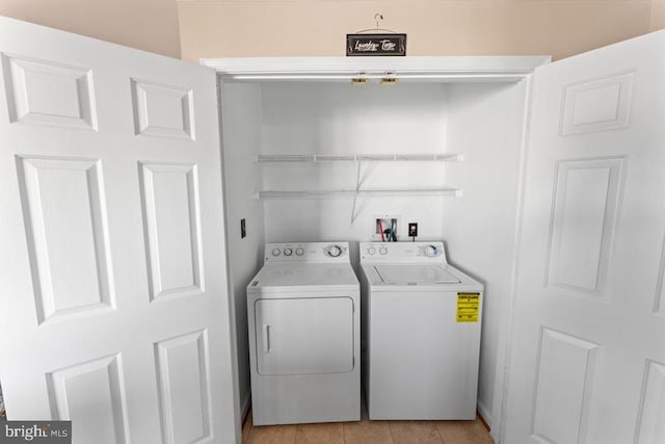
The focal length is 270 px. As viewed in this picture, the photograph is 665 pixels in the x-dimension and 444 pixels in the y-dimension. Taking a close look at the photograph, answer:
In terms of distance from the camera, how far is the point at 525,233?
1367 millimetres

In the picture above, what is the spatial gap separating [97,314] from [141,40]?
1.22 meters

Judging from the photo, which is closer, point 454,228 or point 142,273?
point 142,273

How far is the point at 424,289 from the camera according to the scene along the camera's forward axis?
1.62 meters

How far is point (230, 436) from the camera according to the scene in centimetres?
142

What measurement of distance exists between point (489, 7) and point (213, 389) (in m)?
2.28

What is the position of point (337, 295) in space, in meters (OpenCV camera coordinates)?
(0.03, 0.45, 1.63)

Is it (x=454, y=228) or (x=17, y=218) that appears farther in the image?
(x=454, y=228)

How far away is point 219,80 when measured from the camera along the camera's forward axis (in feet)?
4.31

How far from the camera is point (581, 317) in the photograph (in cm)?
116

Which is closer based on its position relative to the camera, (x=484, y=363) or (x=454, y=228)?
(x=484, y=363)

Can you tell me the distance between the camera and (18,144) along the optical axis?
2.78 feet

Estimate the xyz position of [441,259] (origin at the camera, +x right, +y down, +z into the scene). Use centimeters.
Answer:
(88, 30, 217)

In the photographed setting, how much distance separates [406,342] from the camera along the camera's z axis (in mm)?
1656

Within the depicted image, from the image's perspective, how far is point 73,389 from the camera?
0.99m

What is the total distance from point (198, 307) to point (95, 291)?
388 mm

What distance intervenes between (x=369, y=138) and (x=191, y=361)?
193 centimetres

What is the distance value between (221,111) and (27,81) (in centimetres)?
64

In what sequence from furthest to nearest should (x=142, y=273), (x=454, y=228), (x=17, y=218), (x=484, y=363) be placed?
(x=454, y=228) > (x=484, y=363) > (x=142, y=273) > (x=17, y=218)

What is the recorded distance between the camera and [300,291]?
1615mm

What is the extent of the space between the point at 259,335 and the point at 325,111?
5.69 feet

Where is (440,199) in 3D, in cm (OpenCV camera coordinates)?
(93, -20, 232)

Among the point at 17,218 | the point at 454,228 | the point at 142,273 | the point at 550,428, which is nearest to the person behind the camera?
the point at 17,218
